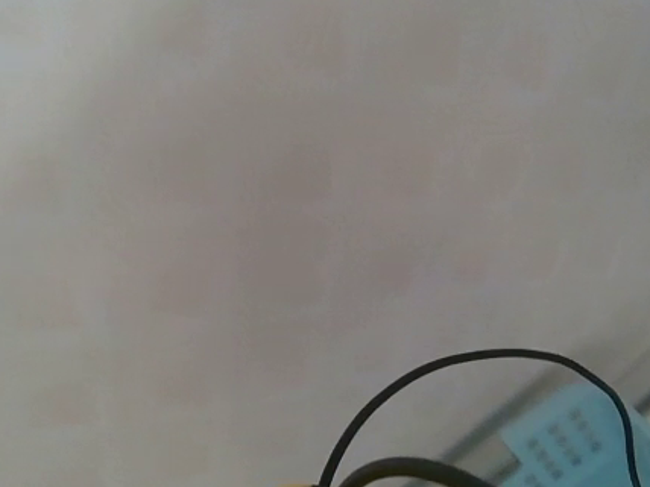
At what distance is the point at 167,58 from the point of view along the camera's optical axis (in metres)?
0.18

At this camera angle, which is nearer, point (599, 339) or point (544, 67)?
point (544, 67)

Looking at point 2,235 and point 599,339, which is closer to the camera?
point 2,235

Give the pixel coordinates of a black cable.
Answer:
(497,355)

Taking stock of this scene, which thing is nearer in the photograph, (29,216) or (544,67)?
(29,216)

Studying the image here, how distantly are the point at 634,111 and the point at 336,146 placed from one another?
0.519 ft

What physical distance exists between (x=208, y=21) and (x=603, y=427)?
311mm

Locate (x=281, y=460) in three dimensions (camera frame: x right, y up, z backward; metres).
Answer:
(-0.022, -0.112, -0.299)

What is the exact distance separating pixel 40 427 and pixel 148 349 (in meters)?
0.05

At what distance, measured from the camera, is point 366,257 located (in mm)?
256

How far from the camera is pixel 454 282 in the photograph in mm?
292

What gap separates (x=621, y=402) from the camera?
1.037ft

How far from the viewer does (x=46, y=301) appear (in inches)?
7.82

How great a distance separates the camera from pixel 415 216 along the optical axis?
0.26 m

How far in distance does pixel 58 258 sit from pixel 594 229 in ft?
0.86

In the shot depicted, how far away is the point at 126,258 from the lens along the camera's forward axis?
20.5 centimetres

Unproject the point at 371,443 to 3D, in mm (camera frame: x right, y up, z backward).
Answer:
(26, -112, -328)

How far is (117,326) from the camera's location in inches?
8.52
